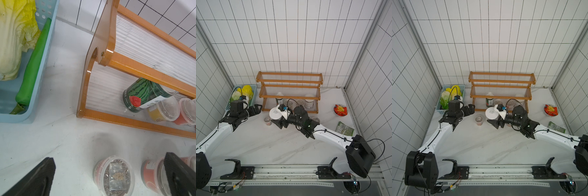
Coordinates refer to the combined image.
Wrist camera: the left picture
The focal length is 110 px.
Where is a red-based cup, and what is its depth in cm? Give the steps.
Position in the image: (187, 112)
Endpoints: (185, 124), (192, 100)
Size in pixels = √((192 - 185)² + (124 - 100)²) = 25 px
Actual size ≈ 8.1 cm
Distance = focal length · actual size / size in pixels = 110 · 8.1 / 25 = 35.6 cm
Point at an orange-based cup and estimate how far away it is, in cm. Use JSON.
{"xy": [163, 108], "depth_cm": 29.0}
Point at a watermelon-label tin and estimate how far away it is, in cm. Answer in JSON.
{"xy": [143, 95], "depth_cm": 25.2}
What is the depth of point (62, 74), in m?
0.285
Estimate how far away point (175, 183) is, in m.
0.084
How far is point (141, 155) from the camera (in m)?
0.297
